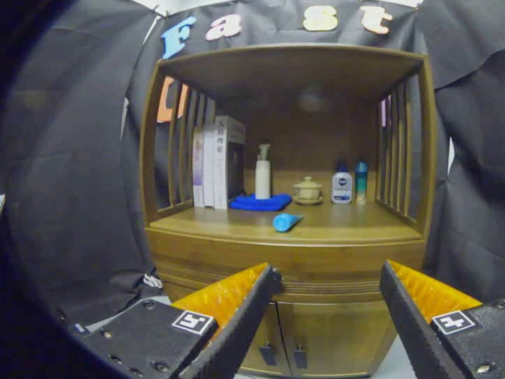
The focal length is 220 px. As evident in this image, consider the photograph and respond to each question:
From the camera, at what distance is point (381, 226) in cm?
38.2

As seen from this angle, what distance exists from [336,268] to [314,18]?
4.767 ft

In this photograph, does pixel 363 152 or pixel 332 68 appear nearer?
pixel 332 68

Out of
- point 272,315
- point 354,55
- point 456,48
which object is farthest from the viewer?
point 456,48

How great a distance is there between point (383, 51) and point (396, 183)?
0.363 m

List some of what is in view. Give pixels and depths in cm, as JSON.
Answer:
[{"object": "table", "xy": [331, 219], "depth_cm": 46.8}]

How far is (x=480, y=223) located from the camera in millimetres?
483

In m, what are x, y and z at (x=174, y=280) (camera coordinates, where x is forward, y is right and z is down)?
(0.441, -0.195, 0.225)

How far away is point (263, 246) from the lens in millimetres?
373

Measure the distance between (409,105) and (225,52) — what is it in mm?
408

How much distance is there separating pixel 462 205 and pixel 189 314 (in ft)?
3.331

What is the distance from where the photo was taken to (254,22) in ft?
3.302

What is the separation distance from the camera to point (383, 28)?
82.6cm

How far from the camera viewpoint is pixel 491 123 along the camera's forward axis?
393mm

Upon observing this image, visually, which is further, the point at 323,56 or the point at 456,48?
the point at 456,48

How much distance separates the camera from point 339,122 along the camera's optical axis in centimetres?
64.0

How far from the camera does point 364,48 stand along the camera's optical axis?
11.38 inches

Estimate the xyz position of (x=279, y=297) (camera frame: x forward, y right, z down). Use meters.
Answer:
(0.379, 0.033, 0.235)
